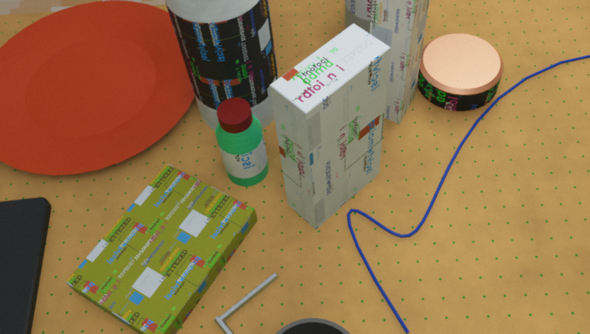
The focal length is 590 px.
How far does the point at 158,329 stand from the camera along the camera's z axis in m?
0.48

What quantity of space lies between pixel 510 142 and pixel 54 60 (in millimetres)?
512

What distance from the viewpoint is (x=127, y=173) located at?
59.7 centimetres

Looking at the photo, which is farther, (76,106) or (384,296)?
(76,106)

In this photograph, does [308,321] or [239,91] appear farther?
[239,91]

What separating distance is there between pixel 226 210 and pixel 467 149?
244 mm

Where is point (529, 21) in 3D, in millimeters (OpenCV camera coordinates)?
(268, -167, 678)

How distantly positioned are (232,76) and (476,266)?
0.28 m

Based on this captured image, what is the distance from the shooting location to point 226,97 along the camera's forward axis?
563mm

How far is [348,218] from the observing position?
54.8cm

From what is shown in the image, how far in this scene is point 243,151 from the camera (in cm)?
53.1

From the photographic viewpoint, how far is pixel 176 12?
1.612 ft

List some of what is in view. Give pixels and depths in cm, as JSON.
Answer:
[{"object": "box", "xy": [163, 252], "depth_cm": 51.9}, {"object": "plate", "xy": [90, 87], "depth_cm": 66.1}, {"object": "hex key", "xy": [242, 303], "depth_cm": 50.7}]

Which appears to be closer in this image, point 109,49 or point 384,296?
point 384,296

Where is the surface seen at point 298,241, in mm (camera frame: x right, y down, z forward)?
(3, 68, 543)

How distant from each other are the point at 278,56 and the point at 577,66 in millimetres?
324

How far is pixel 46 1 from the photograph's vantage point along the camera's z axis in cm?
170.2

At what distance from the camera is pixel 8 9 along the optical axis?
1.70m
